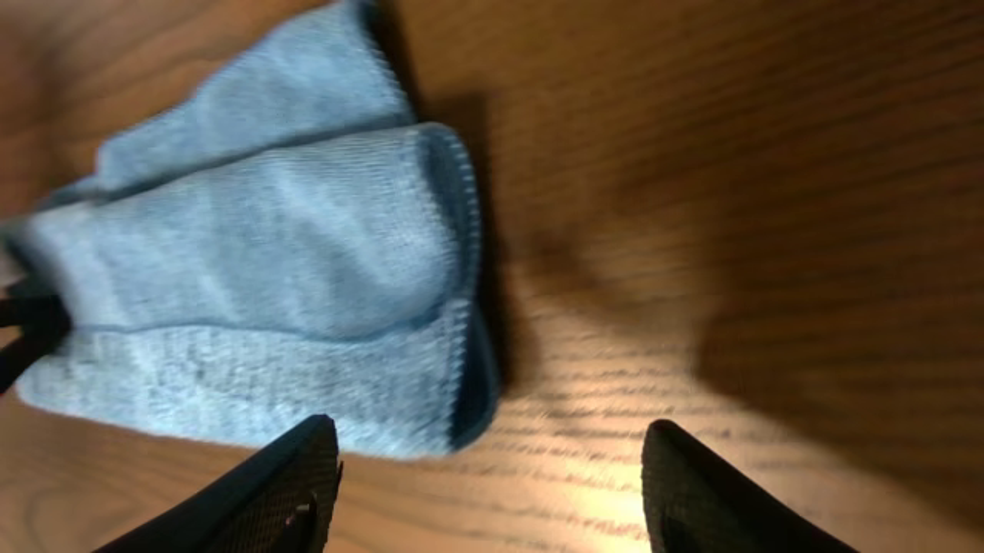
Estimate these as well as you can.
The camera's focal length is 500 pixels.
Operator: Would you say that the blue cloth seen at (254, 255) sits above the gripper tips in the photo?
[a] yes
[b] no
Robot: a
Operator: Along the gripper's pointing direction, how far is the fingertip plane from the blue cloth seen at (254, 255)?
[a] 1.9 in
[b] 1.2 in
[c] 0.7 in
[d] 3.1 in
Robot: d
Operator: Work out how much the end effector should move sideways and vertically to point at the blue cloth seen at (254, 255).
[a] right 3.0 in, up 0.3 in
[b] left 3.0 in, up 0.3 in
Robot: b
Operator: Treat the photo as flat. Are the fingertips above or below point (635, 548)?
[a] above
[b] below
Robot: a
